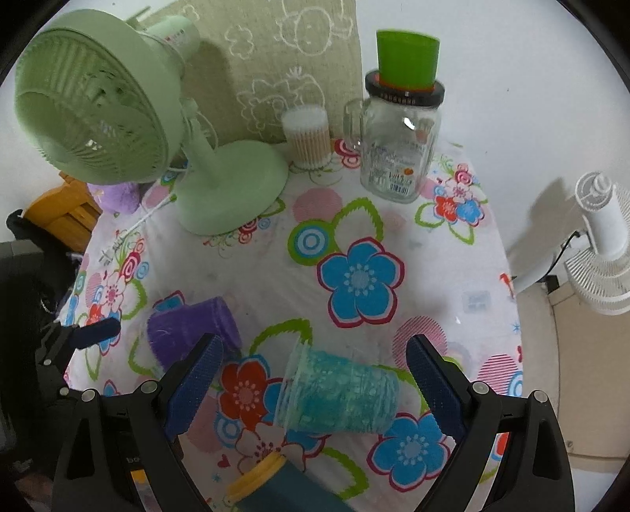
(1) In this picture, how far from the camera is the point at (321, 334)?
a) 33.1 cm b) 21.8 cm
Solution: b) 21.8 cm
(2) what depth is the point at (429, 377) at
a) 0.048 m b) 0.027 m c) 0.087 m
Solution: c) 0.087 m
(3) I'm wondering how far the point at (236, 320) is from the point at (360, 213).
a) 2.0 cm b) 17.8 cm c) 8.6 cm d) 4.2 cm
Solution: b) 17.8 cm
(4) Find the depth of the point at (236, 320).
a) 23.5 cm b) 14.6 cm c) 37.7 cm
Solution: a) 23.5 cm
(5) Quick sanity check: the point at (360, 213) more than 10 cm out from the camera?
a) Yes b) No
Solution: a) Yes
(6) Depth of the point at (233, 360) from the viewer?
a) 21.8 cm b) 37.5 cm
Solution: a) 21.8 cm
